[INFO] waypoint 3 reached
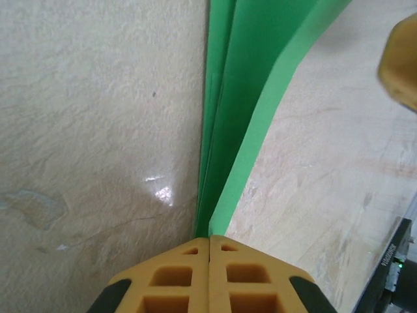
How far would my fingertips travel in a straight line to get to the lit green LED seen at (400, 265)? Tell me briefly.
That's about 36.5 centimeters.
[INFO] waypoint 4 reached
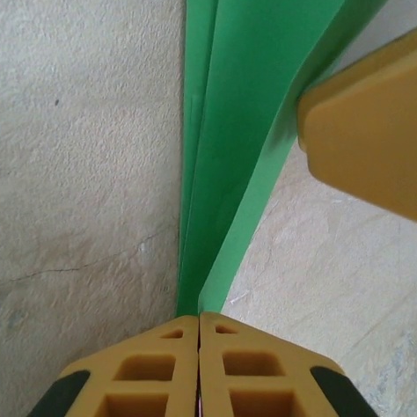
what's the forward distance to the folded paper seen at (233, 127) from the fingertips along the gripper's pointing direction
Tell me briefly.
That'd be 3.1 centimeters.
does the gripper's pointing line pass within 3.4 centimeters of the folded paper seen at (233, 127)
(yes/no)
no
